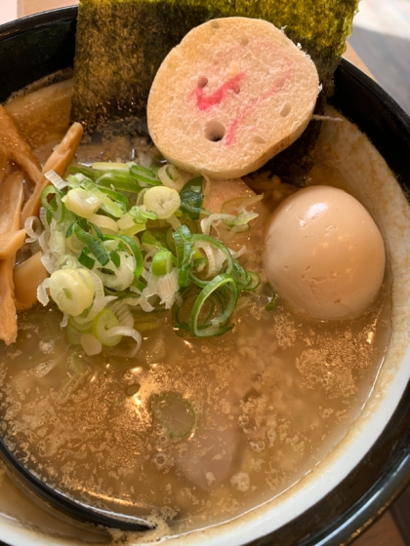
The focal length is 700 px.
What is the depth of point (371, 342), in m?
0.272
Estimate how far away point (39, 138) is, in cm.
31.6
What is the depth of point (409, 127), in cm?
26.6
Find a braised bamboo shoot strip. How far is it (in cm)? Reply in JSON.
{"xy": [55, 166], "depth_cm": 28.4}
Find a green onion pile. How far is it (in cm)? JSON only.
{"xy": [137, 253], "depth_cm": 25.9}
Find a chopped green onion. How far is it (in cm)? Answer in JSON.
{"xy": [222, 318], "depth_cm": 26.3}
